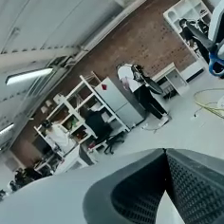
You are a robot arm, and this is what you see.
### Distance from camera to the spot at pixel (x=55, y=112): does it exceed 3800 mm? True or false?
True

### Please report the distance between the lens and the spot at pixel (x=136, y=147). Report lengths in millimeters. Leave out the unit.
4500

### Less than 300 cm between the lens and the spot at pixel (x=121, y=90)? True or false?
False

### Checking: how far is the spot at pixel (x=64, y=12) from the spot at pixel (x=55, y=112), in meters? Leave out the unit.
4.852

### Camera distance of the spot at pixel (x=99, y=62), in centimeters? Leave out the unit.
626.6

